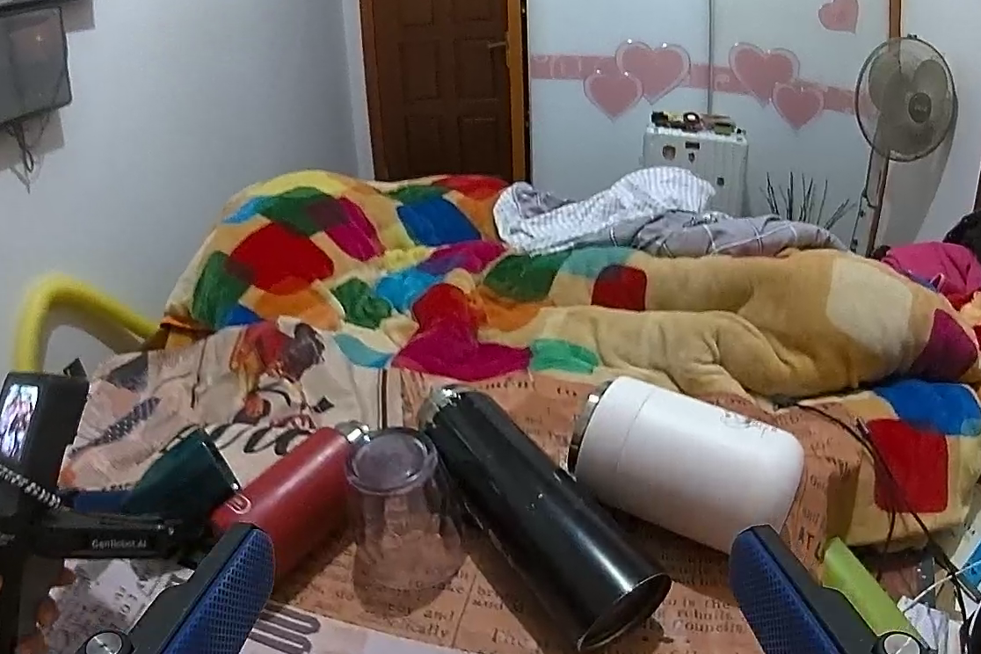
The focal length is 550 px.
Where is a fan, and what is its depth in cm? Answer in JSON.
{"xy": [906, 97], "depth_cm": 112.1}
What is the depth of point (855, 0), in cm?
133.9
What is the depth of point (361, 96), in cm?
258.6
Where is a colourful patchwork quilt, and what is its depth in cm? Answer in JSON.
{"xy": [403, 272], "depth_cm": 93.0}
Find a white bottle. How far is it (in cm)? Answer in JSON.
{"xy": [701, 470], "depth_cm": 28.8}
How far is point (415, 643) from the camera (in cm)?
28.5
